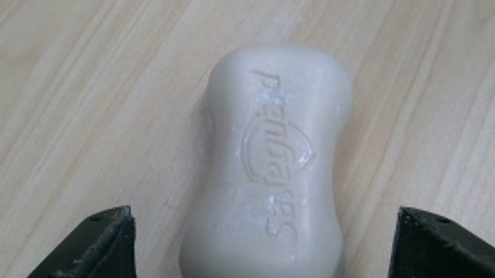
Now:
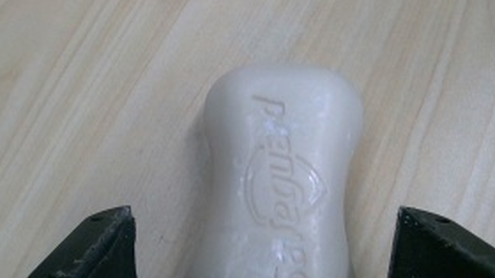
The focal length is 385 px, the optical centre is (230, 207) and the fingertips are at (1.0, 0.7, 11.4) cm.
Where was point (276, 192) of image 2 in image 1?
[270, 154]
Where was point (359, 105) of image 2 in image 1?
[350, 83]
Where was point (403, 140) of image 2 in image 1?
[392, 120]
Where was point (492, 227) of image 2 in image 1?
[472, 200]
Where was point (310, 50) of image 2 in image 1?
[308, 37]
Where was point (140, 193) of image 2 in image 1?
[147, 164]
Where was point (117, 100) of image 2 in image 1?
[129, 79]
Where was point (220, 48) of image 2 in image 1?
[224, 35]
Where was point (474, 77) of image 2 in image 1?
[460, 64]
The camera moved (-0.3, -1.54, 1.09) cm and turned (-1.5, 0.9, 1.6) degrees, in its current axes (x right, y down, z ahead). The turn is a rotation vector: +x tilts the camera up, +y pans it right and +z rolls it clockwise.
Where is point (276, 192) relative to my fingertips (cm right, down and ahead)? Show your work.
Match in image 1: (270, 154)
Lens distortion: small
Without the rotation = (270, 154) rotated by (1.5, -0.9, -1.6) degrees = (262, 143)
Parallax in y = 143 - 192 = -49 px
Pixels from centre = 143 - 207 = -64 px
Depth = (focal length · move down - pixels from centre · move ahead) / parallax = (385 · (-1.54) - (-64) · 1.09) / (-49) = (-592.9 - (-69.76)) / (-49) = -523.14 / (-49) = 10.7 cm
Right of the camera = (x - centre x) · depth / focal length = (276 - 230) · 10.7 / 385 = 1.3 cm
Down from the camera = (y - centre y) · depth / focal length = (192 - 207) · 10.7 / 385 = -0.4 cm
From the fingertips = (right, down, depth) - fingertips = (1.3, -0.4, 10.7) - (1.0, 0.7, 11.4) = (0.3, -1.1, -0.7) cm
If I closed now, would that point be between the fingertips? maybe
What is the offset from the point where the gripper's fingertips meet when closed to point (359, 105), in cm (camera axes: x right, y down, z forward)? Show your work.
Match in image 1: (350, 83)
Lens distortion: small
Without the rotation = (350, 83) rotated by (1.5, -0.9, -1.6) degrees = (341, 69)
Parallax in y = 69 - 105 = -36 px
Pixels from centre = 69 - 207 = -138 px
Depth = (focal length · move down - pixels from centre · move ahead) / parallax = (385 · (-1.54) - (-138) · 1.09) / (-36) = (-592.9 - (-150.42)) / (-36) = -442.48 / (-36) = 12.3 cm
Right of the camera = (x - centre x) · depth / focal length = (359 - 230) · 12.3 / 385 = 4.1 cm
Down from the camera = (y - centre y) · depth / focal length = (105 - 207) · 12.3 / 385 = -3.3 cm
From the fingertips = (right, down, depth) - fingertips = (4.1, -3.3, 12.3) - (1.0, 0.7, 11.4) = (3.1, -4.0, 0.9) cm
If I closed now, would that point be between the fingertips? no
